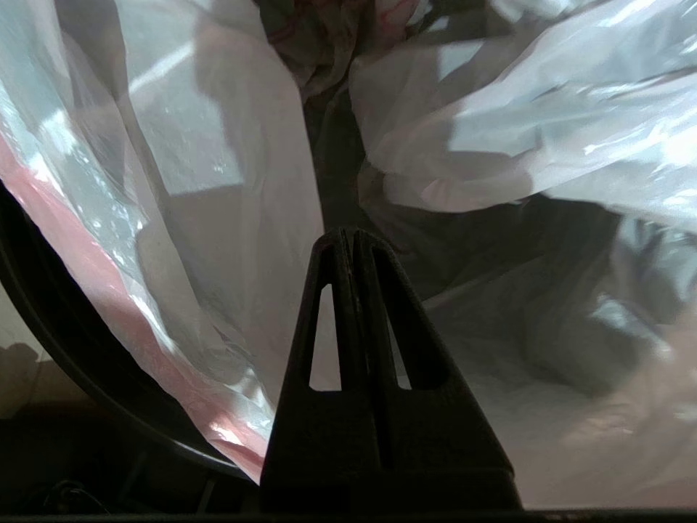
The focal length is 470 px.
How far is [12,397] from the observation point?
55.3 centimetres

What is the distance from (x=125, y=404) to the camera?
0.712 feet

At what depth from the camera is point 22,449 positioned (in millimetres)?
495

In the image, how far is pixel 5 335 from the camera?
1.692 ft

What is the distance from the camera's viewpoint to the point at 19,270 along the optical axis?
196mm

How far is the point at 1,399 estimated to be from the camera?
556 millimetres

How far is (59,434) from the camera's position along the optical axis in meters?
0.527

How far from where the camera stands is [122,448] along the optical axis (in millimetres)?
511

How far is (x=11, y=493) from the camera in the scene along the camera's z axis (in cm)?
41.6
